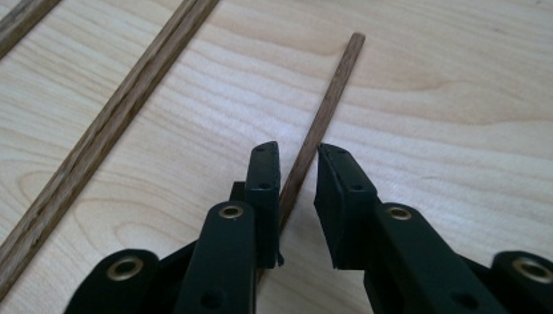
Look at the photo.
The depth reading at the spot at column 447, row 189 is 12 centimeters.
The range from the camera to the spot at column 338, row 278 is 11 centimeters.
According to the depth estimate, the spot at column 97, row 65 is 15 centimeters from the camera.
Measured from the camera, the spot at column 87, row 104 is 14 centimeters away.
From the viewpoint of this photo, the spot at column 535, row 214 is 12 centimeters away.
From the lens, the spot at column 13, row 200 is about 12 centimeters away.
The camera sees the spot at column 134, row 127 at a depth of 13 centimeters.
